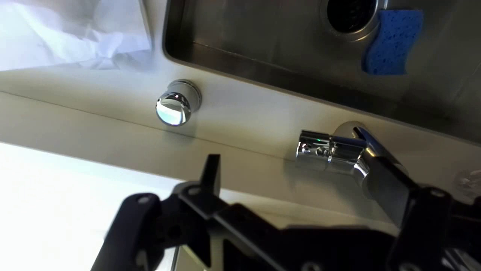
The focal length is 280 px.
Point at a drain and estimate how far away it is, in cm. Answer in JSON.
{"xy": [350, 12], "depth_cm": 48.5}
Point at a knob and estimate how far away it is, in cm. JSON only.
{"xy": [179, 102], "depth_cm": 31.1}
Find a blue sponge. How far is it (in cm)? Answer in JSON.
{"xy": [401, 22], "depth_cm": 47.4}
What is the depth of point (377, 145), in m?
0.335
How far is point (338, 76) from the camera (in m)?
0.534
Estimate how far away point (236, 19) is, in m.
0.478
